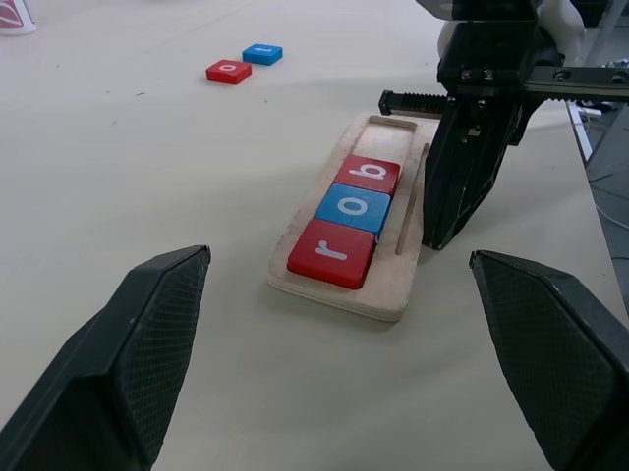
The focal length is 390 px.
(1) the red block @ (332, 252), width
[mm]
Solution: 36mm.
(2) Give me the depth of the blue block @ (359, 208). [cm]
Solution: 20.5cm.
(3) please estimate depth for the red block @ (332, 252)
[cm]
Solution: 18.2cm.
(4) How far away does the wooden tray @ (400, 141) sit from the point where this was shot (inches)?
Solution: 10.9in.
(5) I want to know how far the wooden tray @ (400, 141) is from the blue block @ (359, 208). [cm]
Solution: 9.6cm.
